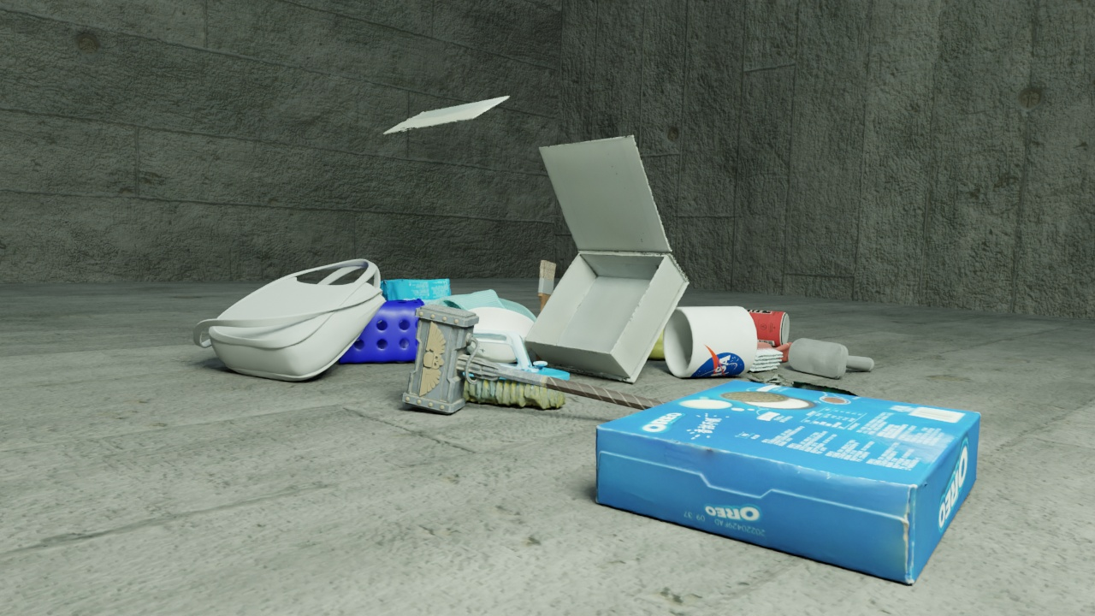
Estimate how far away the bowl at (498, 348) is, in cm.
108.9
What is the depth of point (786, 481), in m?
0.52
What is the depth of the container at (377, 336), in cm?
106.9
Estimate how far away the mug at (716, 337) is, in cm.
104.1
